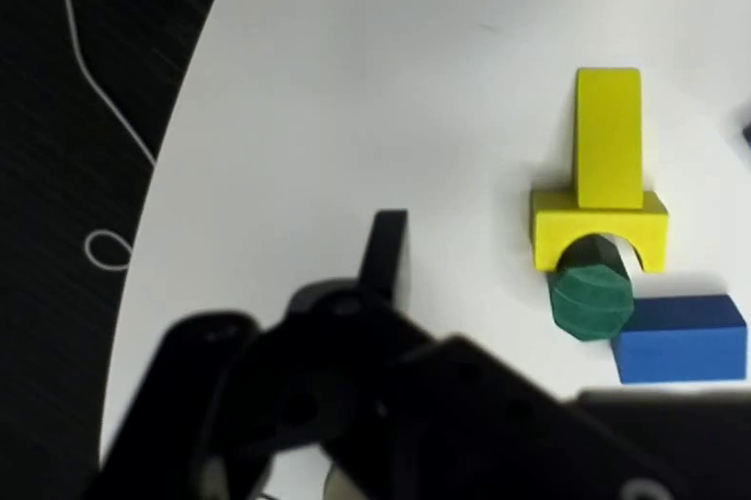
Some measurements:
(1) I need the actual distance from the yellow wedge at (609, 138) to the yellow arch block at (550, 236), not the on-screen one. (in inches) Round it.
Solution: roughly 2 inches
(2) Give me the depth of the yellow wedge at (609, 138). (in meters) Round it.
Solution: roughly 0.33 meters
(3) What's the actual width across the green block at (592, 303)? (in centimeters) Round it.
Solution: roughly 4 centimeters
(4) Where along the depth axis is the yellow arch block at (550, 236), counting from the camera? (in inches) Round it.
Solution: roughly 13 inches
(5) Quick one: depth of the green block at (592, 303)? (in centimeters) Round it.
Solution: roughly 32 centimeters
